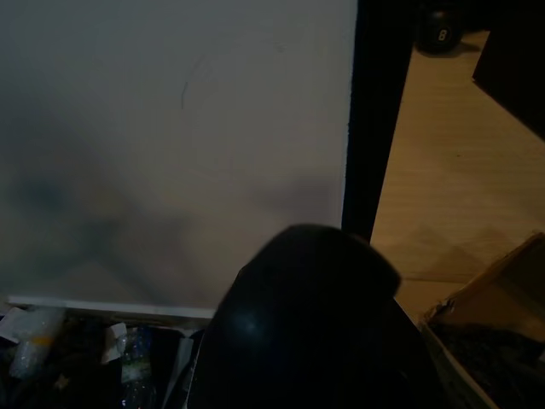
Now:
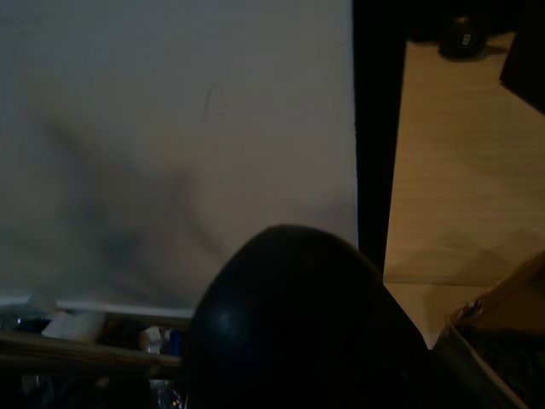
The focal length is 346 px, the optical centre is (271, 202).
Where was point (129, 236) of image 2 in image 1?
[90, 233]
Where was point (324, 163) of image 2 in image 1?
[309, 162]
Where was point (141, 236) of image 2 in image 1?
[104, 233]
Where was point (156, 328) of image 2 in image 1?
[123, 324]
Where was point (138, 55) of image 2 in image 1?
[99, 31]
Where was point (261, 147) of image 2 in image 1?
[241, 142]
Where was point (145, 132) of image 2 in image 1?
[108, 121]
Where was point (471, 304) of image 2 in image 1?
[444, 303]
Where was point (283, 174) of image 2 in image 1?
[264, 172]
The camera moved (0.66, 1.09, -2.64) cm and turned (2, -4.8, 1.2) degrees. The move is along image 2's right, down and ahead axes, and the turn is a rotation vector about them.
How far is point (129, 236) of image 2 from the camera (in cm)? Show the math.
Match in image 1: (90, 233)
Lens distortion: small
With the camera's turn undone = (90, 233) rotated by (-2, 4.8, -1.2) degrees = (126, 247)
Parallax in y = 247 − 236 = 11 px
Pixels from centre = 247 − 202 = 45 px
Depth = (focal length × move down − pixels from centre × move ahead) ÷ parallax = (346 × 1.09 − 45 × (-2.64)) ÷ 11 = (377.14 − (-118.8)) ÷ 11 = 495.94 ÷ 11 = 45.1 cm
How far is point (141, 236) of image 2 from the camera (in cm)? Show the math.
Match in image 1: (104, 233)
Lens distortion: small
With the camera's turn undone = (104, 233) rotated by (-2, 4.8, -1.2) degrees = (139, 247)
Parallax in y = 247 − 236 = 11 px
Pixels from centre = 247 − 202 = 45 px
Depth = (focal length × move down − pixels from centre × move ahead) ÷ parallax = (346 × 1.09 − 45 × (-2.64)) ÷ 11 = (377.14 − (-118.8)) ÷ 11 = 495.94 ÷ 11 = 45.1 cm
